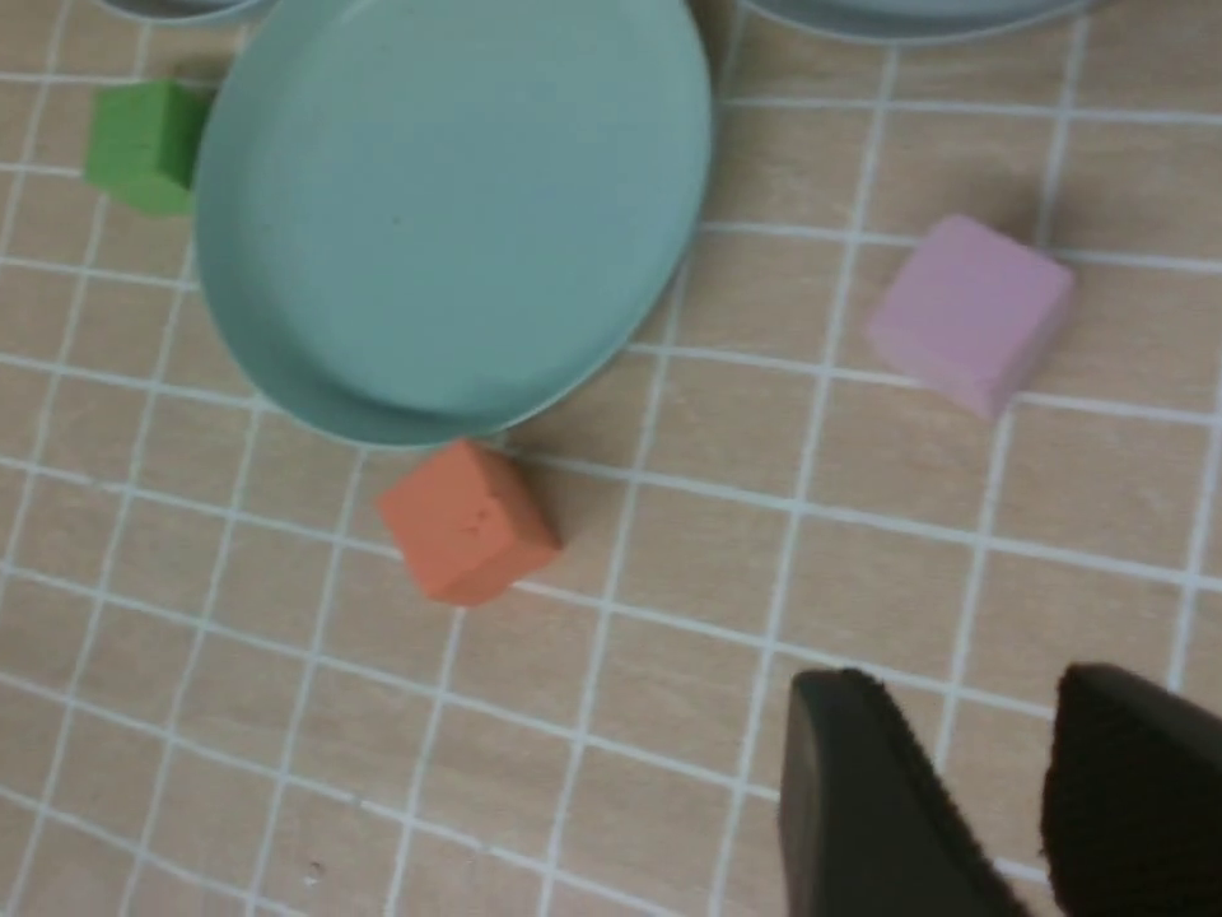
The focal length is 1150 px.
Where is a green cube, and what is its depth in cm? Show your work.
Location: (149, 119)
Edges: (133, 206), (156, 81)
Size in the image = √((156 - 133)² + (206 - 81)²) = 127 px
Physical size ≈ 4.7 cm
Distance from the camera = focal length · physical size / size in the image = 1150 · 4.7 / 127 = 42.6 cm
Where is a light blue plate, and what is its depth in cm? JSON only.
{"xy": [455, 157], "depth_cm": 39.7}
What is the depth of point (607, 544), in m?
0.35
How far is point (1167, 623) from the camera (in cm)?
28.6
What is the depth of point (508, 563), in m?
0.34
